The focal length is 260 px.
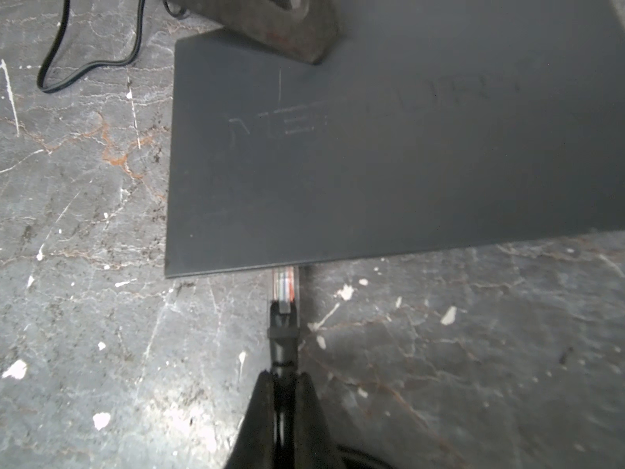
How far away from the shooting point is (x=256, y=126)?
3.89 inches

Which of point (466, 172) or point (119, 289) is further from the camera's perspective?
point (119, 289)

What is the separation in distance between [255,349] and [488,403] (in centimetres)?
8.2

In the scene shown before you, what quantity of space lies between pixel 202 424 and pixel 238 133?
10.6 centimetres

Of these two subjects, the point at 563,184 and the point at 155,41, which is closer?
the point at 563,184

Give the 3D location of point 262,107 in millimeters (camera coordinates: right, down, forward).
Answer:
(-20, -46, 101)

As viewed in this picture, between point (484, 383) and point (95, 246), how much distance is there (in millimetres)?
173

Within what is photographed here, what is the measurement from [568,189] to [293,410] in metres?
0.099

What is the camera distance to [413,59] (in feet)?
0.325

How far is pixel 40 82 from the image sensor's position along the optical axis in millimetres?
152

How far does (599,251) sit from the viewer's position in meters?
0.103

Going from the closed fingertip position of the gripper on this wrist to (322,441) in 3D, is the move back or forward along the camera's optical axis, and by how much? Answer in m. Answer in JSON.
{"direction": "back", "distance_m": 0.031}

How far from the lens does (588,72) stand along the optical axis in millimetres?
92

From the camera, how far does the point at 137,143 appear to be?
0.133m

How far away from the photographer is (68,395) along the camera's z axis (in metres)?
0.104

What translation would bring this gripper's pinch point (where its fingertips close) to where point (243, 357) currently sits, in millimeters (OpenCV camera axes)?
(-17, -5, 9)

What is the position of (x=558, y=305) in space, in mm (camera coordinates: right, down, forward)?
(84, 23, 99)

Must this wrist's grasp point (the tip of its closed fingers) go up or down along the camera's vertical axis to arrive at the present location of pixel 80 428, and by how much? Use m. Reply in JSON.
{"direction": "down", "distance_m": 0.026}

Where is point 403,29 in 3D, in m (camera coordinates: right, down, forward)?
(0.033, -0.072, 0.102)

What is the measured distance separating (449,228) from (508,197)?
0.019 m

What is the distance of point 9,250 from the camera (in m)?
0.125

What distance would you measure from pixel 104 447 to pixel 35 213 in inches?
4.63

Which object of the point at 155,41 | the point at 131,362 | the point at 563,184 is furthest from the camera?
the point at 155,41

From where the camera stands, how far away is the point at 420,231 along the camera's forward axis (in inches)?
3.32

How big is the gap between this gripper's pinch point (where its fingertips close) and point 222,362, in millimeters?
28

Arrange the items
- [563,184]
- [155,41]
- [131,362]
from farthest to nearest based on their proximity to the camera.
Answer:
[155,41] > [131,362] > [563,184]

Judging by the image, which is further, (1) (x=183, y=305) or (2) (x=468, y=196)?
(1) (x=183, y=305)
